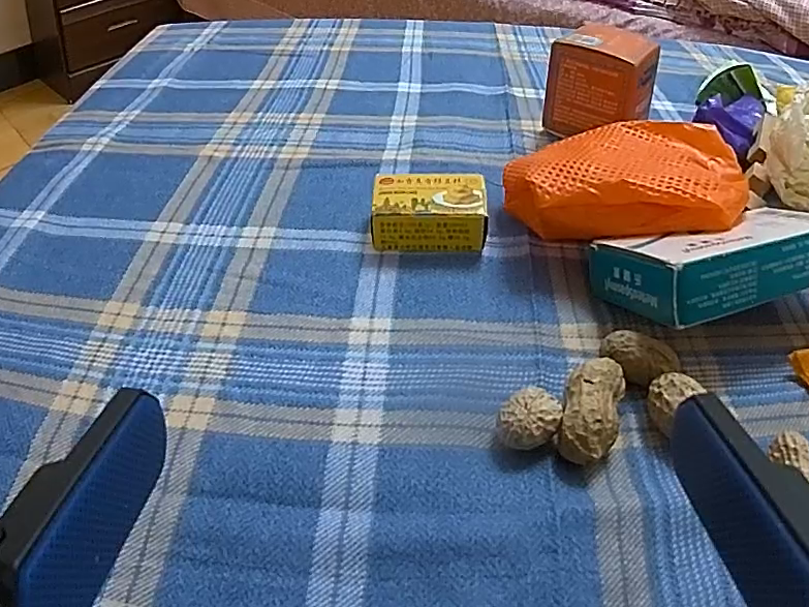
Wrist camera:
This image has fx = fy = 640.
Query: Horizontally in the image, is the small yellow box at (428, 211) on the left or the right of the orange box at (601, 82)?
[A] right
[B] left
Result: B
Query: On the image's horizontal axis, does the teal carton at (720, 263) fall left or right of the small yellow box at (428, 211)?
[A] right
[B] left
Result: A
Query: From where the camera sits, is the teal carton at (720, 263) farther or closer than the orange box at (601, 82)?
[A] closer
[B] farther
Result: A
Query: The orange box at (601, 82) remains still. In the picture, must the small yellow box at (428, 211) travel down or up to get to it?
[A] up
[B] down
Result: A
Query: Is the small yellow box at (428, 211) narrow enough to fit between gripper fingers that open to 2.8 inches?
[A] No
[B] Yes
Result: B
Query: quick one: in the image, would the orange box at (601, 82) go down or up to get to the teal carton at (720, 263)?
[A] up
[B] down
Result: B
